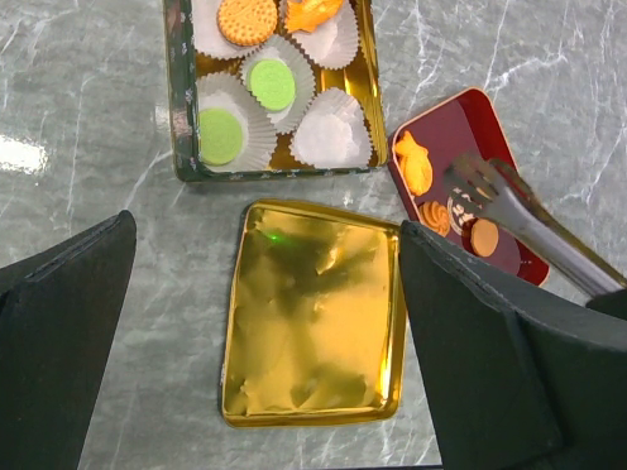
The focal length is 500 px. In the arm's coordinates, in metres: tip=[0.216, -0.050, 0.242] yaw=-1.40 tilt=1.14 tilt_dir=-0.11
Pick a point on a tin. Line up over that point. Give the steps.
Tin: at (176, 78)
Where the gripper would land: (105, 245)
Error right in the image ≈ 0.038 m
Error up in the image ≈ 0.123 m
Image right, in the arm's axes = (cos(yaw), sin(yaw)) = (cos(-1.40), sin(-1.40)) = (0.170, -0.985)
Image up, in the arm's axes = (-sin(yaw), cos(yaw)) = (0.985, 0.170)
Move = error right × image right + error up × image up = 0.038 × (0.170, -0.985) + 0.123 × (0.985, 0.170) = (0.128, -0.017) m
New position = tip + move = (0.216, -0.050) + (0.128, -0.017) = (0.344, -0.067) m
Distance to move = √(0.128² + (-0.017)²) = 0.129 m
Already lined up (within 0.02 m)? 0.129 ≥ 0.02, so no
